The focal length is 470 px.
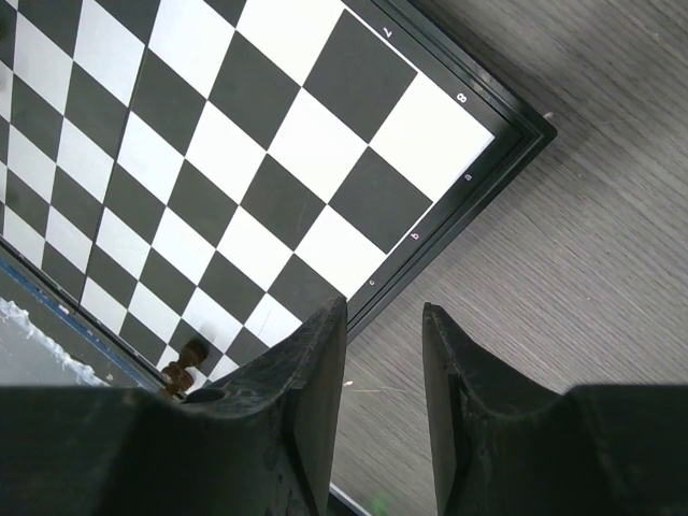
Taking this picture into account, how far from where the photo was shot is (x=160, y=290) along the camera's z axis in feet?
0.989

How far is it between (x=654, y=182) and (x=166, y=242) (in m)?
0.245

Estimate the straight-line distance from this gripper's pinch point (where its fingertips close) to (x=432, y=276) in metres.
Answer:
0.085

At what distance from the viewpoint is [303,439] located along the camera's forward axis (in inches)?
3.23

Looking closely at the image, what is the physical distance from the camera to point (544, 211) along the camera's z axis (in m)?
0.187

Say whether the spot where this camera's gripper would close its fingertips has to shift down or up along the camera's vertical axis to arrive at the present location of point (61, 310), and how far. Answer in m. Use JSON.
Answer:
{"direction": "down", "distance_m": 0.027}

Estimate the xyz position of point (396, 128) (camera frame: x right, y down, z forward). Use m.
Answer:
(0.021, -0.050, 0.179)

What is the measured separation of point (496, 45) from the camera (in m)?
0.167

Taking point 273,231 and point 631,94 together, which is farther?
point 273,231

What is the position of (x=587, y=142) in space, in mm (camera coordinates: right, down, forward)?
(92, -44, 167)

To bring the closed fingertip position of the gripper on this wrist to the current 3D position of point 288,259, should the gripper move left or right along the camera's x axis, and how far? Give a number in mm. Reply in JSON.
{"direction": "left", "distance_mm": 39}

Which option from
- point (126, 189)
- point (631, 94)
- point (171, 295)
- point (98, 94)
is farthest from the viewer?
point (171, 295)

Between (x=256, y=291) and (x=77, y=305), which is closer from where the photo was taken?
(x=256, y=291)

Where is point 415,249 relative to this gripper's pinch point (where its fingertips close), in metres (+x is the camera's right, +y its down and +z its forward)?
(0.019, -0.021, 0.052)

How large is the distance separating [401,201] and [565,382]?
4.88 inches

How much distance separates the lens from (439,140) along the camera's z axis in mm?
173

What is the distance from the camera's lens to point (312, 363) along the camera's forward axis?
0.093m

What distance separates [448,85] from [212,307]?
0.629 ft

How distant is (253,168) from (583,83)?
143 millimetres

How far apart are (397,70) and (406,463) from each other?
247 mm

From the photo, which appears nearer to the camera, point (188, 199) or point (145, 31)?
point (145, 31)

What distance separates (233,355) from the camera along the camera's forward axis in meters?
0.300

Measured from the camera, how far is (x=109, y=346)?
1.334ft

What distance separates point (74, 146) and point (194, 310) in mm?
112

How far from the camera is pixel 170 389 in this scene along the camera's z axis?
329 millimetres

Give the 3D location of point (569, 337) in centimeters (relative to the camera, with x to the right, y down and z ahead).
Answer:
(10.6, 3.7, 20.8)

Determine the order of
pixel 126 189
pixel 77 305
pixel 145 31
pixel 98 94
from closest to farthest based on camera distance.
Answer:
1. pixel 145 31
2. pixel 98 94
3. pixel 126 189
4. pixel 77 305
